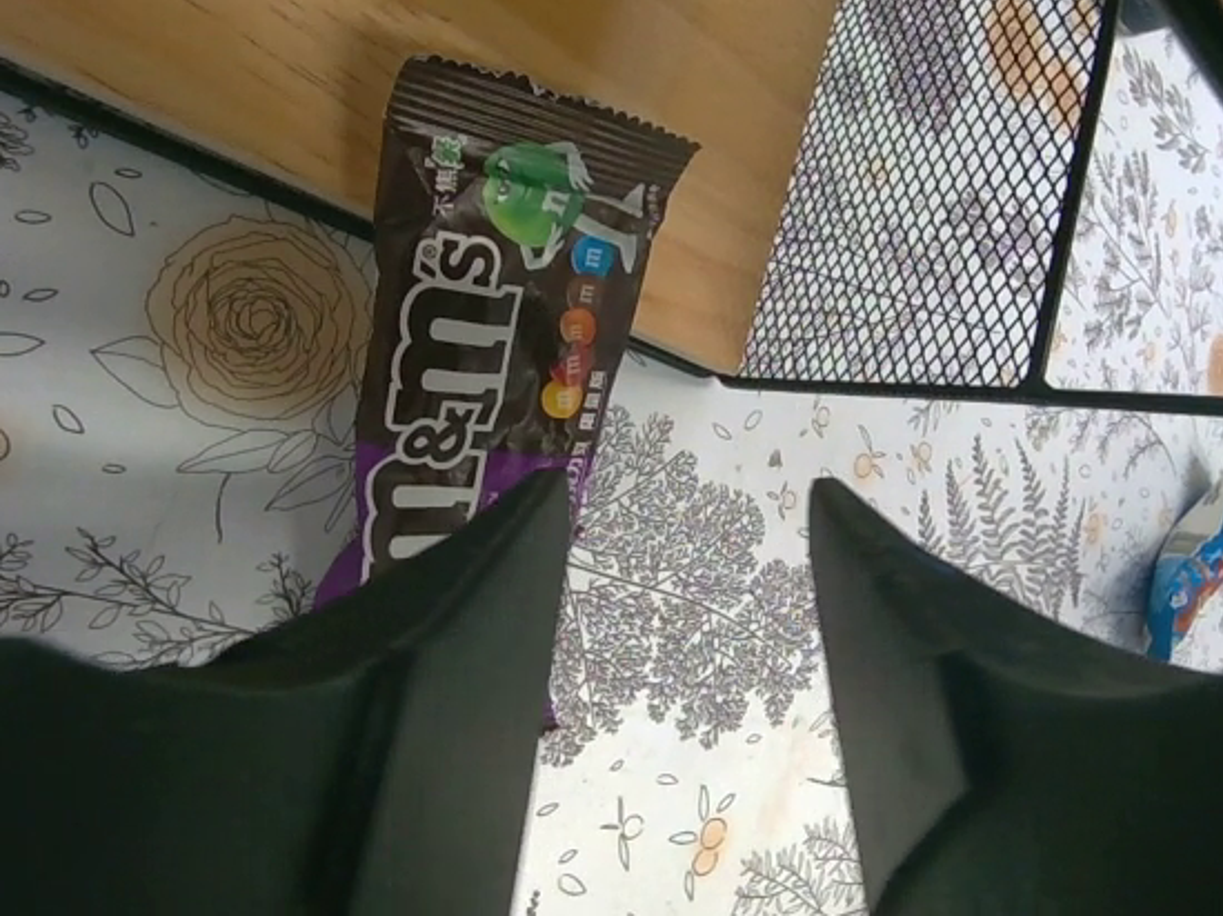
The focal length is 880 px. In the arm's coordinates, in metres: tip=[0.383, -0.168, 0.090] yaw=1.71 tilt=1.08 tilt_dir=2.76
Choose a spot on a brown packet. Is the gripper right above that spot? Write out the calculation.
Brown packet: at (521, 194)
Spot straight below the gripper: (488, 467)
Error right in the image ≈ -0.011 m, ignoring height (the point only appears right of the landing spot because of the viewpoint)
Error up in the image ≈ 0.055 m
Image right, in the arm's axes = (cos(yaw), sin(yaw)) = (cos(1.71), sin(1.71)) = (-0.139, 0.990)
Image up, in the arm's axes = (-sin(yaw), cos(yaw)) = (-0.990, -0.139)
Move = error right × image right + error up × image up = -0.011 × (-0.139, 0.990) + 0.055 × (-0.990, -0.139) = (-0.053, -0.019) m
Goal = tip + move = (0.383, -0.168) + (-0.053, -0.019) = (0.330, -0.187) m
Distance to move = √((-0.053)² + (-0.019)²) = 0.056 m
Lined up (within 0.02 m)? 0.056 ≥ 0.02, so no
